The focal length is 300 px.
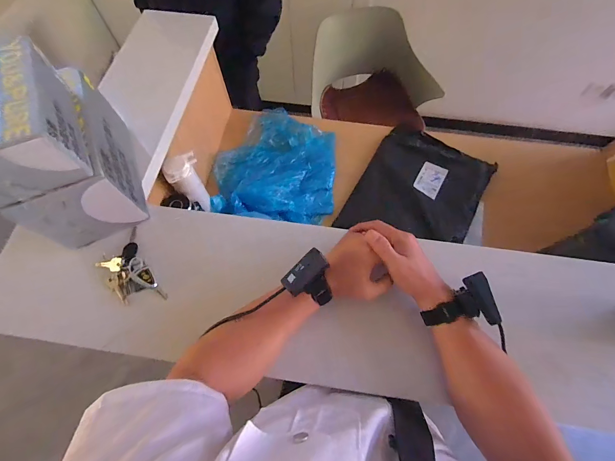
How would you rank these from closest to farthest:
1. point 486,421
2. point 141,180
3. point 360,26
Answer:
1. point 486,421
2. point 141,180
3. point 360,26

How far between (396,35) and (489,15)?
1.111 meters

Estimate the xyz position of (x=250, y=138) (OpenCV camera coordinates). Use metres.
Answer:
(-0.188, -0.305, 0.991)

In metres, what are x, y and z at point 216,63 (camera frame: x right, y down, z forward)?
(-0.277, -0.511, 0.910)

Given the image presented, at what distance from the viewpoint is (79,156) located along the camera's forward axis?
0.402 meters

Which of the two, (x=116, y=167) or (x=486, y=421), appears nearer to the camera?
(x=486, y=421)

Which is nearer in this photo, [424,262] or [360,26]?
[424,262]

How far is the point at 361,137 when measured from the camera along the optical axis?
101.7 centimetres

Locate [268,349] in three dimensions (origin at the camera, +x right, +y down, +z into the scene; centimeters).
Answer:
(-6.0, 18.3, 45.6)

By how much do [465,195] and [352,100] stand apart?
82.2 centimetres

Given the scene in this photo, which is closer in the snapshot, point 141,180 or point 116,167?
point 116,167

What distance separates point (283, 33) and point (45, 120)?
1534mm

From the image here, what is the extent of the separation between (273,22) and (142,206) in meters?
0.833

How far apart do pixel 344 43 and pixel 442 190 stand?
2.816ft

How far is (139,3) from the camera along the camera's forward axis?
1.031 meters

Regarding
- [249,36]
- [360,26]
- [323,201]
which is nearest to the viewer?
[323,201]

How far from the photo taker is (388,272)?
438 millimetres

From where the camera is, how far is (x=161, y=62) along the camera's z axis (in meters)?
0.777

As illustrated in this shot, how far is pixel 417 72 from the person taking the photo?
139.9 cm

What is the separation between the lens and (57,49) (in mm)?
1105

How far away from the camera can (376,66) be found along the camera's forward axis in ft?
4.633

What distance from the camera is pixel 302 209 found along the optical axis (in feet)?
2.942

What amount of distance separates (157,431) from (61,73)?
1.790ft
